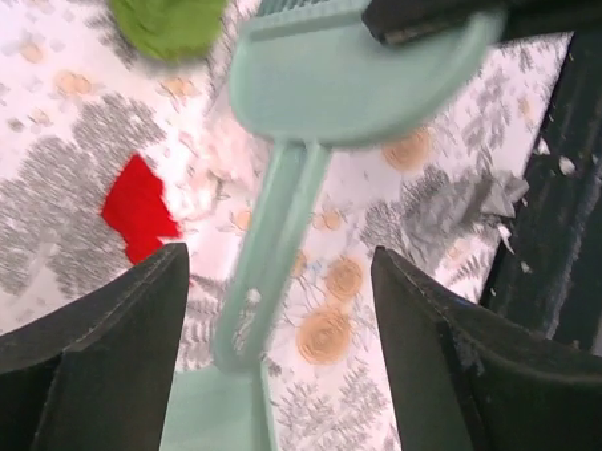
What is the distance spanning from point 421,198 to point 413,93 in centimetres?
24.1

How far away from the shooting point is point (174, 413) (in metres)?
0.330

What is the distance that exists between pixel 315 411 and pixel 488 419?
314 millimetres

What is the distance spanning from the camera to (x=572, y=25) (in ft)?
0.427

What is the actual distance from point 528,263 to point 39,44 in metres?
0.382

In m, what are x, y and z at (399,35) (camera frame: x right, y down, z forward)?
(0.028, -0.055, 0.148)

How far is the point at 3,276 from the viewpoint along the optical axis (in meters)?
0.286

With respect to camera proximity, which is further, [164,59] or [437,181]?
[437,181]

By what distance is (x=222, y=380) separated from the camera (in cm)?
33.9

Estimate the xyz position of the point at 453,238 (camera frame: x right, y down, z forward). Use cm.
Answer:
(10.7, 0.8, 37.1)

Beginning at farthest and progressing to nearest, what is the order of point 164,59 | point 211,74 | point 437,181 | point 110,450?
point 437,181 → point 211,74 → point 164,59 → point 110,450

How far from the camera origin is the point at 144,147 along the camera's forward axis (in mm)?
306

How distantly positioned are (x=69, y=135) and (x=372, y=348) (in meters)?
0.245

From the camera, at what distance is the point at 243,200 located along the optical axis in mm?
332

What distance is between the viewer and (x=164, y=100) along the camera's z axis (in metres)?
0.307

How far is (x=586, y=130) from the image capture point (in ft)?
1.422

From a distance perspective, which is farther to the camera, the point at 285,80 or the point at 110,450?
the point at 285,80

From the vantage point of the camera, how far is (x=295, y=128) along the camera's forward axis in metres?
0.175

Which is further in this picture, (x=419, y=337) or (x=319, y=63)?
(x=319, y=63)

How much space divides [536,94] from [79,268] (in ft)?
1.168

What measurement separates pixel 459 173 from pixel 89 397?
0.351 m

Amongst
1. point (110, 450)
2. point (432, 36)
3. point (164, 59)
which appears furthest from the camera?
point (164, 59)

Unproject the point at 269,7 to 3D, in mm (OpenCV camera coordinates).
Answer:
(-13, -90, 208)
